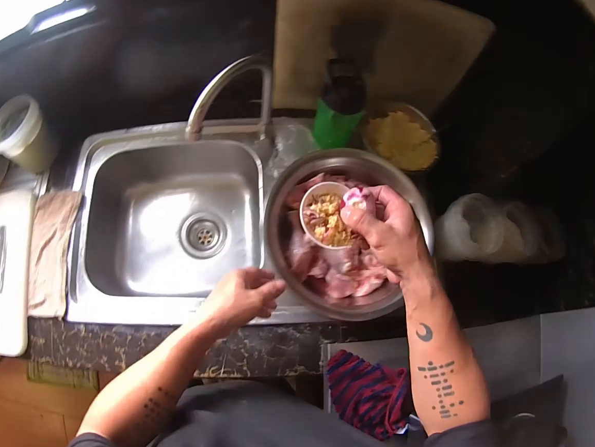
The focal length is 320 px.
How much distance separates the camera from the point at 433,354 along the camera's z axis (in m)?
0.321

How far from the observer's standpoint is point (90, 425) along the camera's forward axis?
0.249 meters

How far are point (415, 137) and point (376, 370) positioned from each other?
1.555ft

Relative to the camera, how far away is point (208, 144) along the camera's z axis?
659mm

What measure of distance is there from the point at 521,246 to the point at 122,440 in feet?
2.472

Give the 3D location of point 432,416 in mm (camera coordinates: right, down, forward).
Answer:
(175, 229, 312)

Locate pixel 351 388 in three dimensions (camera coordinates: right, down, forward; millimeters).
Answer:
(95, 268, 469)

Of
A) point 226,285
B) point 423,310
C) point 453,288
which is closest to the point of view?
point 423,310

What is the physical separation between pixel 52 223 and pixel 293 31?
64.1 cm

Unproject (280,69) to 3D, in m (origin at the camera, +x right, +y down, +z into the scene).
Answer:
(-0.026, -0.298, 0.561)

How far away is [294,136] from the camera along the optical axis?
56.4cm

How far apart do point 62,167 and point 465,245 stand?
87.5 centimetres

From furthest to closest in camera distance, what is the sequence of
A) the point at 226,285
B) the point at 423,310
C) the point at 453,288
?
the point at 453,288 > the point at 226,285 > the point at 423,310

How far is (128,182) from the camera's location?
0.716 meters

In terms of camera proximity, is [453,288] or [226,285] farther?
[453,288]

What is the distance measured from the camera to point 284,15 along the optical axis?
1.468 feet

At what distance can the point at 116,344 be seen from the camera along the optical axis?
0.504 metres

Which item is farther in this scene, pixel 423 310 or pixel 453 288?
pixel 453 288

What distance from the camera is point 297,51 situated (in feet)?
1.696

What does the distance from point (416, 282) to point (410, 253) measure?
1.27 inches

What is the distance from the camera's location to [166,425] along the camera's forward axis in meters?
0.302

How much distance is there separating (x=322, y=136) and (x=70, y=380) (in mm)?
1568
